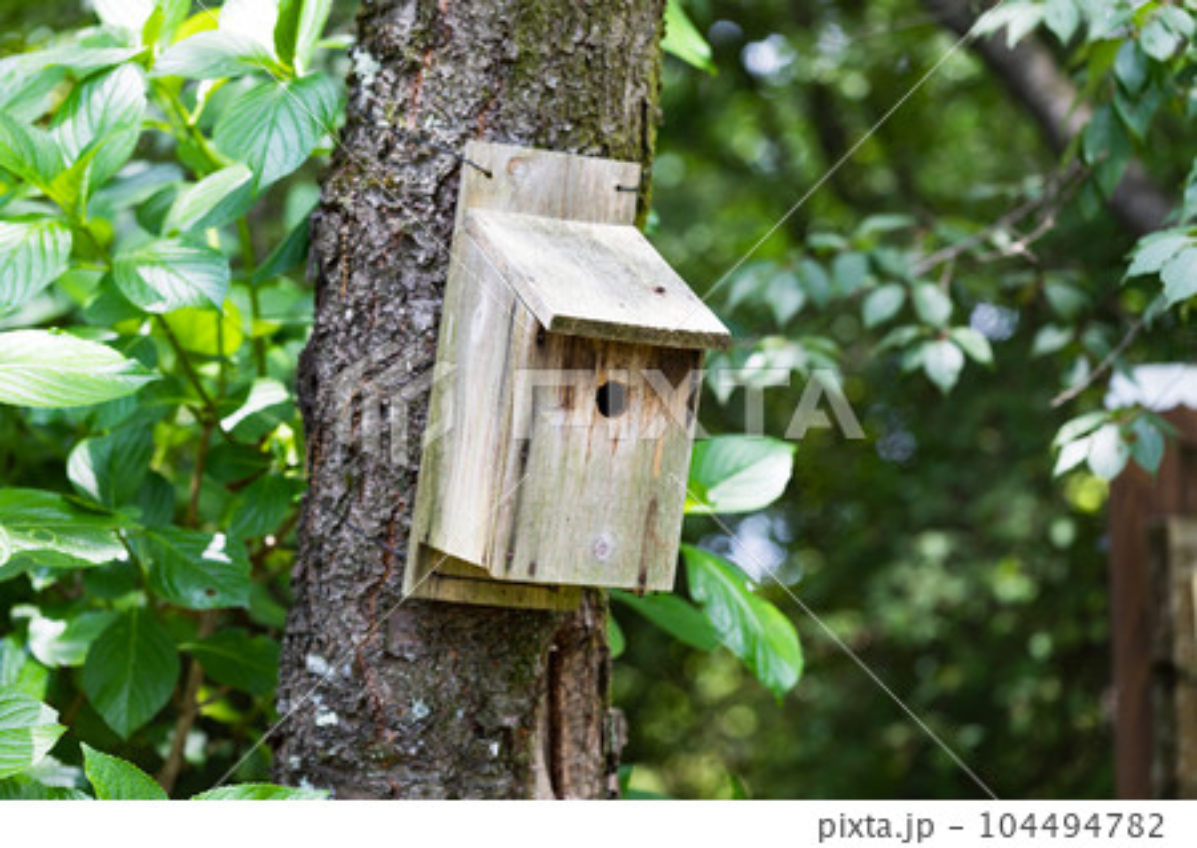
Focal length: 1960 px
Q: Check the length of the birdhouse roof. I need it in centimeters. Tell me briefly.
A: Probably 20cm.
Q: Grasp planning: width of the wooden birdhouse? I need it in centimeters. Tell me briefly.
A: Roughly 18cm.
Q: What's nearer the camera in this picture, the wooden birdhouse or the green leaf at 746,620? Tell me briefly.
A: The wooden birdhouse is closest.
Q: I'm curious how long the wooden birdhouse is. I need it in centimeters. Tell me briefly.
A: I'd put the wooden birdhouse at 32cm.
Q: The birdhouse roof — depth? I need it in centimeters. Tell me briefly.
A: The camera is 136cm from the birdhouse roof.
